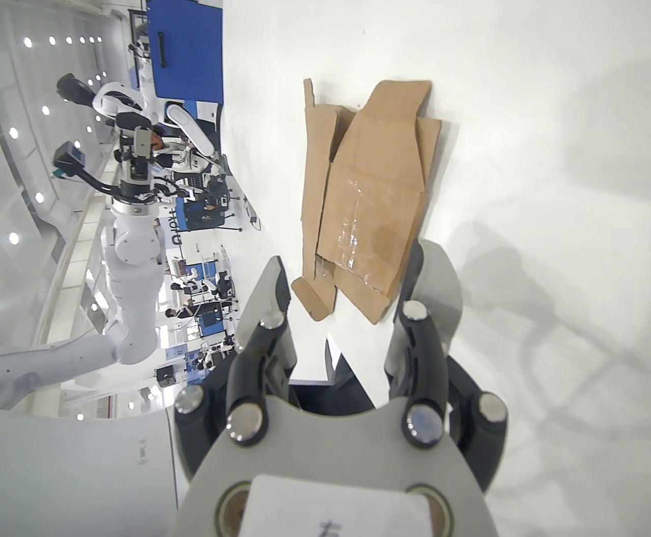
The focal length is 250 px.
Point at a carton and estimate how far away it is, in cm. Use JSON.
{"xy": [369, 161], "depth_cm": 16.5}
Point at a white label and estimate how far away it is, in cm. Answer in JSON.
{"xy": [281, 508], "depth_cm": 4.4}
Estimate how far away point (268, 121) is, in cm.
34.0
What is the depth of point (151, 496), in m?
0.31
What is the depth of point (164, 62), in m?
1.00
